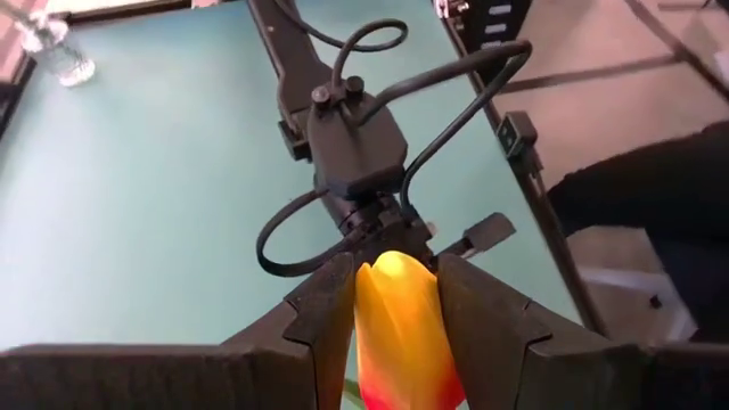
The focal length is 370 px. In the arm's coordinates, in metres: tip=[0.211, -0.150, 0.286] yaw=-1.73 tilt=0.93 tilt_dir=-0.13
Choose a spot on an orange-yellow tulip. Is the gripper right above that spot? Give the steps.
Orange-yellow tulip: at (408, 376)
Going straight down, the gripper lands at: (401, 272)
Gap right in the picture ≈ 0.000 m
Gap up in the picture ≈ -0.028 m
Picture right, in the arm's axes = (cos(yaw), sin(yaw)) = (cos(-1.73), sin(-1.73)) = (-0.159, -0.987)
Picture up, in the arm's axes = (-sin(yaw), cos(yaw)) = (0.987, -0.159)
Move = gap right · picture right + gap up · picture up = 0.000 · (-0.159, -0.987) + (-0.028) · (0.987, -0.159) = (-0.028, 0.004) m
New position = tip + move = (0.211, -0.150) + (-0.028, 0.004) = (0.183, -0.146) m
Distance to move = √((-0.028)² + 0.004²) = 0.028 m
Lined up (within 0.02 m)? 0.028 ≥ 0.02, so no
